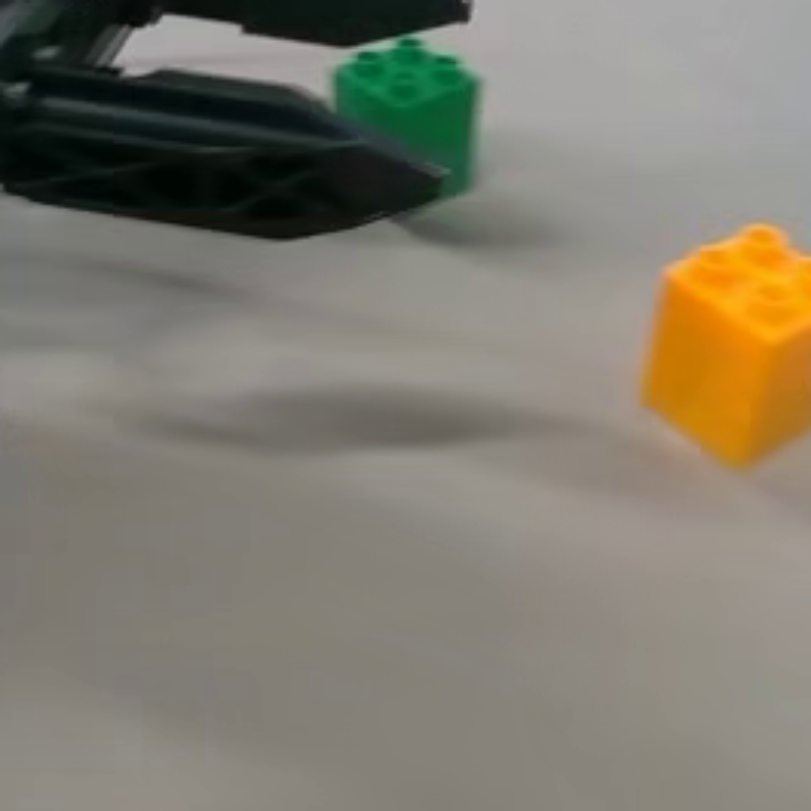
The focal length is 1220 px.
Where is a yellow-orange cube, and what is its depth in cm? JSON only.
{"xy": [748, 307], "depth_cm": 24.7}
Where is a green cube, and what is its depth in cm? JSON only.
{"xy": [408, 90], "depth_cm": 32.7}
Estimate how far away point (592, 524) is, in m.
0.247
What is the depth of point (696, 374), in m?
0.260
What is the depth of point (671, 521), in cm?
24.7
